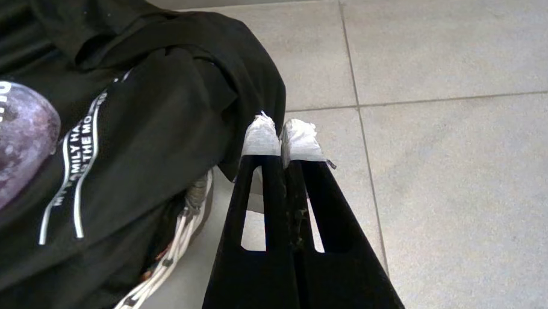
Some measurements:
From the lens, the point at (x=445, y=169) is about 26.7 inches away.
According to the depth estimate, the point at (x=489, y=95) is 28.3 inches from the camera.
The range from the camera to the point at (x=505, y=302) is 24.4 inches.
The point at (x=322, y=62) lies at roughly 28.6 inches from the camera.
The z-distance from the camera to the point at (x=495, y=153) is 27.1 inches.
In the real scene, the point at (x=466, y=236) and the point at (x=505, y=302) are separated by 4.2 inches, point to point.
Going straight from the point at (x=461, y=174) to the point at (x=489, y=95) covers 6.4 inches.
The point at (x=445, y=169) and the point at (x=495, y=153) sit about 3.7 inches from each other.
